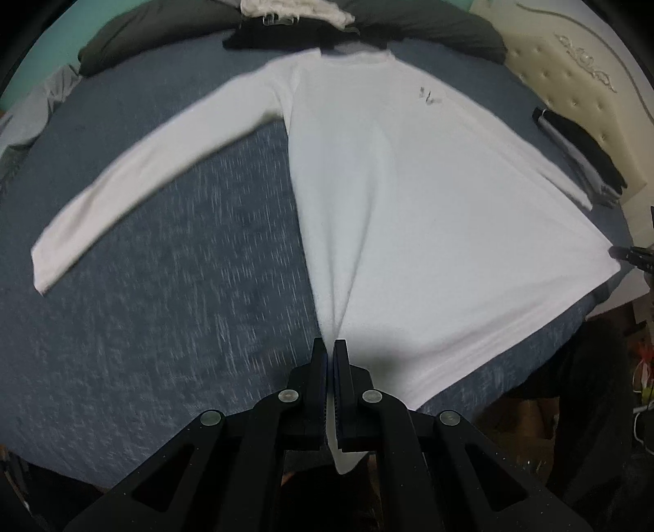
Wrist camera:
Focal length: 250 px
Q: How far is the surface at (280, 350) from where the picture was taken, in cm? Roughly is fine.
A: 20
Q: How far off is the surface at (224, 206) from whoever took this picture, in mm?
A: 241
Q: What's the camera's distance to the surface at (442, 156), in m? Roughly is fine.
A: 0.30
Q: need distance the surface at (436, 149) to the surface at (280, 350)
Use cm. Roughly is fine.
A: 34
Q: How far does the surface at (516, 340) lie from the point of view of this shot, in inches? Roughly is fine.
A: 8
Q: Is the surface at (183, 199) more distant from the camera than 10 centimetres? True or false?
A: True.
